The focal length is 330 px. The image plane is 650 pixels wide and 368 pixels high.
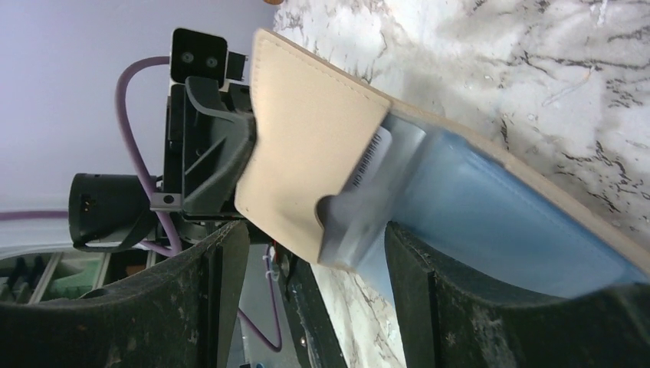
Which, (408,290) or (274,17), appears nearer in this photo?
(408,290)

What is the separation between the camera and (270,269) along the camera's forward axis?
22.47 inches

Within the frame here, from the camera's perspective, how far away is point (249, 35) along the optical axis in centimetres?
62.2

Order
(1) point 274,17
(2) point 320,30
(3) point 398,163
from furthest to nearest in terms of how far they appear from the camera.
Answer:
(1) point 274,17, (2) point 320,30, (3) point 398,163

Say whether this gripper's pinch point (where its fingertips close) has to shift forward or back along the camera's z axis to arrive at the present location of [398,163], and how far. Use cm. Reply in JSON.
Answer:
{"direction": "back", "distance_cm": 2.3}

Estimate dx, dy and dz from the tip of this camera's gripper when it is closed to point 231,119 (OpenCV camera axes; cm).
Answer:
(-4.3, -5.3, 1.9)

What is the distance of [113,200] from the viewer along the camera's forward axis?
252mm

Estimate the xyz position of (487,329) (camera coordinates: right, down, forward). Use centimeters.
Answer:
(2.6, 2.3, 5.3)

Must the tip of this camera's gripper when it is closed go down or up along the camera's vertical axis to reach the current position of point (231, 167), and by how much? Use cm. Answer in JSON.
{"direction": "up", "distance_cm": 2.8}

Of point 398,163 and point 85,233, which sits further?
point 85,233

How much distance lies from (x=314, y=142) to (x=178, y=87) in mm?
154

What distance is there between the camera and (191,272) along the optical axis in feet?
0.292

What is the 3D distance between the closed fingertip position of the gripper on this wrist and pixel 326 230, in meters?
0.006

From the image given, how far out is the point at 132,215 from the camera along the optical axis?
10.13 inches

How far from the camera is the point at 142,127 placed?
0.651 metres

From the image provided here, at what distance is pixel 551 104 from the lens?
0.125 m

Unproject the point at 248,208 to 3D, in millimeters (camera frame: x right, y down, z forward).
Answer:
(-40, 12, 171)

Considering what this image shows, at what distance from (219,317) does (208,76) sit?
213 millimetres

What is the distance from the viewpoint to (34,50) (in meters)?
0.532

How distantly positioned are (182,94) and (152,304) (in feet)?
0.653

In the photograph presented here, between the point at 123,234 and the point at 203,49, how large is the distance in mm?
158

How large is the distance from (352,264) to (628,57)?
12.8 centimetres

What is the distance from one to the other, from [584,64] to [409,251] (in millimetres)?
90

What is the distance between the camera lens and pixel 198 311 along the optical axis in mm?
92

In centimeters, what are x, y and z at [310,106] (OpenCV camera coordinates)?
(-0.6, -3.0, 12.5)

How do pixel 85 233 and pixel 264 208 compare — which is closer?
pixel 264 208

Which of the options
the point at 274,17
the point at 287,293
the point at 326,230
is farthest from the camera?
the point at 274,17
